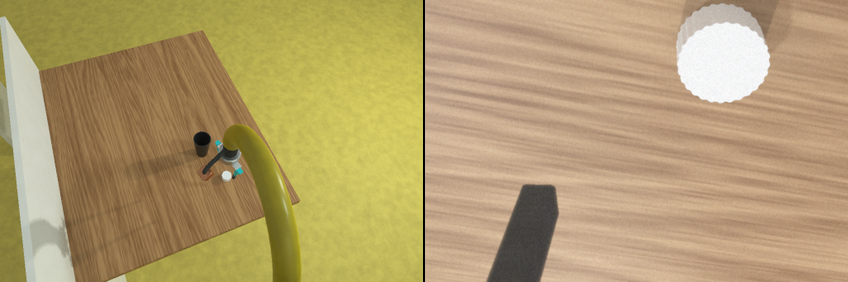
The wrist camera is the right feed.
In the left-right direction, how far is the cap at column 721, row 53 from the fingers in cm? Answer in a sentence.

The off-center distance of the cap at column 721, row 53 from the gripper centerline is 0.6cm to the right.

how far till the fingertips are even with the cap at column 721, row 53
In cm, please. Answer in a sentence.

Counting only the direction the gripper points, the cap at column 721, row 53 is ahead of the jaw tips by 9.5cm.

